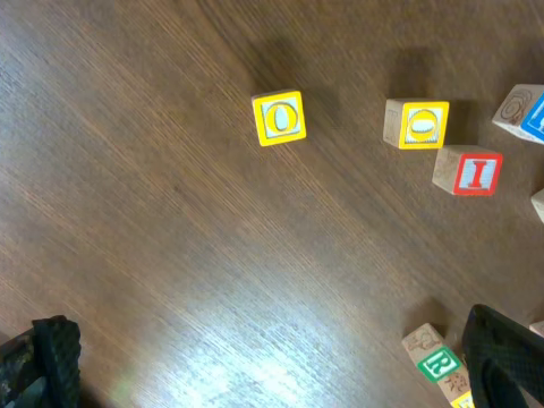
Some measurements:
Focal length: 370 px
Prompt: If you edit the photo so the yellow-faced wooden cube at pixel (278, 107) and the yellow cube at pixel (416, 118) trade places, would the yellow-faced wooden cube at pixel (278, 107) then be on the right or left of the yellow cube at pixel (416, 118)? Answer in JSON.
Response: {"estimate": "right"}

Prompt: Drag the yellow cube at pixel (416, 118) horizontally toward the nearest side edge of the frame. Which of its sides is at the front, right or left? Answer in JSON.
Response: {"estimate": "right"}

